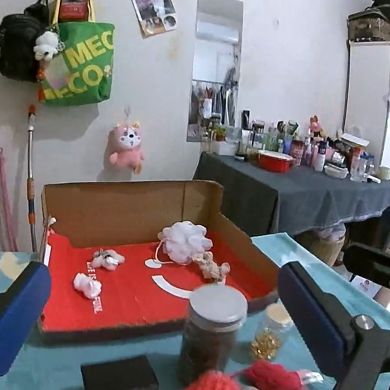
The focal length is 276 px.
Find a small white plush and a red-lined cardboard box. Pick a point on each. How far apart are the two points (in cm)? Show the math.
Small white plush: at (108, 258), depth ≈ 47.9 cm
Red-lined cardboard box: at (237, 241), depth ≈ 50.5 cm
Difference in the image plane ≈ 24.3 cm
Depth difference = 50.5 - 47.9 = 2.6 cm
Distance = √(difference in the image plane² + depth difference²) = √(24.3² + 2.6²) = 24.4 cm
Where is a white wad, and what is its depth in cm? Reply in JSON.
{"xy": [86, 283], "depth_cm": 40.3}
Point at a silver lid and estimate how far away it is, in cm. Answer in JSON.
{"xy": [215, 327], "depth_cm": 22.2}
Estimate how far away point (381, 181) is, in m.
1.24
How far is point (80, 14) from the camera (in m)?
1.04
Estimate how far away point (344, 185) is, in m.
1.10
